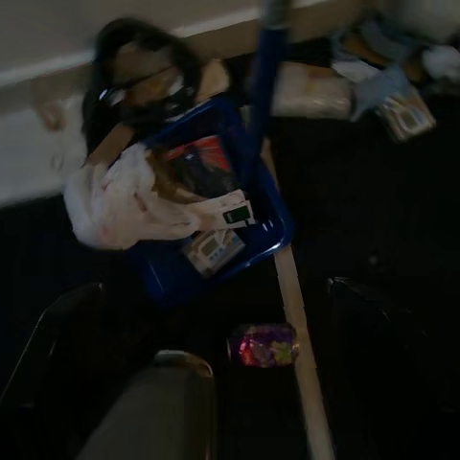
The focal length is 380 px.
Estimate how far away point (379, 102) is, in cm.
61.8
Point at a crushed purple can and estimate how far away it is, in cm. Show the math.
Pixel: (257, 345)
Edges: (228, 346), (298, 344)
Apparent size = sqrt((298 - 228)^2 + (346 - 344)^2) = 70 px
Real size: about 10.5 cm
Distance = focal length * real size / apparent size = 380 * 10.5 / 70 = 57.0 cm
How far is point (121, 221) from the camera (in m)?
0.582
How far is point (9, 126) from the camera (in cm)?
77.3
